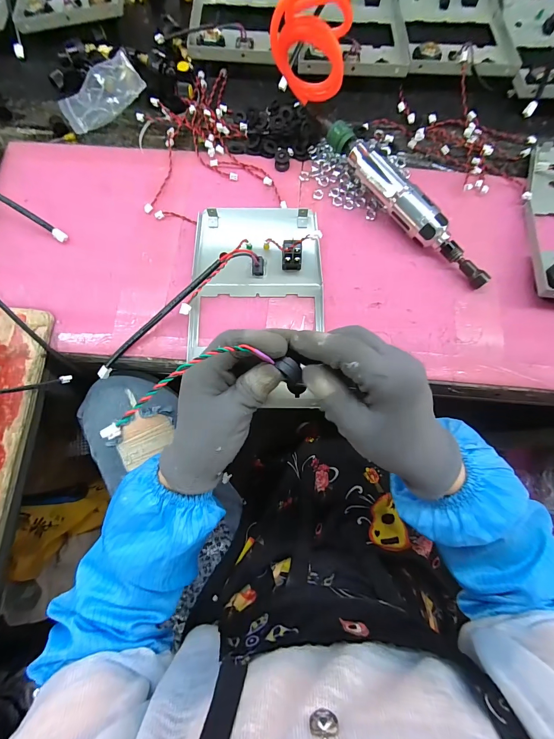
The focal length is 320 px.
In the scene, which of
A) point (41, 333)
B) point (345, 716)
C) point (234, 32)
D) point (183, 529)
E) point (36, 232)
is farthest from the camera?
point (234, 32)

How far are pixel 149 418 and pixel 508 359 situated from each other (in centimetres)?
41.9

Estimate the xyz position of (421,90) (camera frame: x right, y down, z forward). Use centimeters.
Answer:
(20.2, -39.0, 44.1)

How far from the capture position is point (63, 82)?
1.433 feet

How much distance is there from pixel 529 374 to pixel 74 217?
0.57 metres

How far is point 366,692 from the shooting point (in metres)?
0.18

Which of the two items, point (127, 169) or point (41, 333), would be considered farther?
point (127, 169)

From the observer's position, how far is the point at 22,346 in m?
0.34

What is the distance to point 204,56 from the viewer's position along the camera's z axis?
0.43 metres

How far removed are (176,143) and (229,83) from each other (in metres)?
0.13

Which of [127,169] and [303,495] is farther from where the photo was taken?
[303,495]

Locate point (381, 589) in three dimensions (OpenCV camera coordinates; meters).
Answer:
(0.123, 0.258, 0.369)

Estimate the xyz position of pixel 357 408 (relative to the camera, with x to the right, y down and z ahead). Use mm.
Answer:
(57, 27, 221)

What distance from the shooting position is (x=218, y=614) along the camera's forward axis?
0.38 metres

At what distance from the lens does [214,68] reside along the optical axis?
1.452ft

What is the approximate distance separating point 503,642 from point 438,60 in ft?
2.10

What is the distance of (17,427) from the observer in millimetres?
321

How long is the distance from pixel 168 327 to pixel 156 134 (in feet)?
0.92

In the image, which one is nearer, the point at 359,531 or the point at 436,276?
the point at 436,276

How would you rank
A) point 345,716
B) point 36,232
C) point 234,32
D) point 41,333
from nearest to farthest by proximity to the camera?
point 345,716 → point 41,333 → point 36,232 → point 234,32

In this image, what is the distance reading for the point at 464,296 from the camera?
0.37 metres

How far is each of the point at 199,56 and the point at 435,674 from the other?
2.279 ft

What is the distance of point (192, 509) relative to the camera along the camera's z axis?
0.882 ft
